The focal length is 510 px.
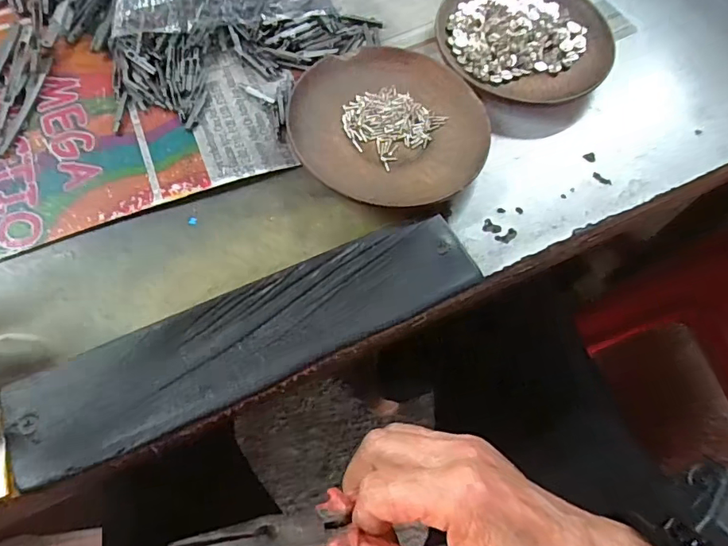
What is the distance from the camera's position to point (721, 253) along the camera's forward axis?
1.540 feet

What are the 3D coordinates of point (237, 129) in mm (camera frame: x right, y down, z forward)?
(-76, -87, 300)

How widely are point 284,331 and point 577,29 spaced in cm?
27.7

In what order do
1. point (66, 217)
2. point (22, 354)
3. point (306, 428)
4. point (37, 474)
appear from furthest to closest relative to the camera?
point (306, 428), point (66, 217), point (22, 354), point (37, 474)

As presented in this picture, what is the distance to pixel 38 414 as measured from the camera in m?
0.22

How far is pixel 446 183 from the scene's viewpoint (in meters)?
0.28

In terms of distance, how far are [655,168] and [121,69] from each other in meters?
0.33

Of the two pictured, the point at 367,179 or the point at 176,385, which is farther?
the point at 367,179

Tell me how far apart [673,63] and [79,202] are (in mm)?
391

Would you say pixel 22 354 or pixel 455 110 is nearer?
pixel 22 354

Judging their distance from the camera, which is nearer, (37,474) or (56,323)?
(37,474)

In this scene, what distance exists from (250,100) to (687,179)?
0.880 ft

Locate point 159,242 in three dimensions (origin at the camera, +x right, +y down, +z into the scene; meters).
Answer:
(-0.109, -0.017, 0.269)

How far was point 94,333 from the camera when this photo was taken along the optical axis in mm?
247

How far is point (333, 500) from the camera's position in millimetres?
243

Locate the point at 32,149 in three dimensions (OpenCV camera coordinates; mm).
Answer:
(-194, -72, 292)

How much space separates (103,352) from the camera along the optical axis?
23.5 centimetres

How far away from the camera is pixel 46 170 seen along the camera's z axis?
28.5 cm

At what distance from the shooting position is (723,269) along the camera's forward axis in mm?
469

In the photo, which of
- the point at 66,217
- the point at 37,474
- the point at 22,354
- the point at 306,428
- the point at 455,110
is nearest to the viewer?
the point at 37,474

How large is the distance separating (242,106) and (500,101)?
0.16 meters

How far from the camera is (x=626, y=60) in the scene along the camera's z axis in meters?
0.34

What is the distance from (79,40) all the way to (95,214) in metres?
0.14
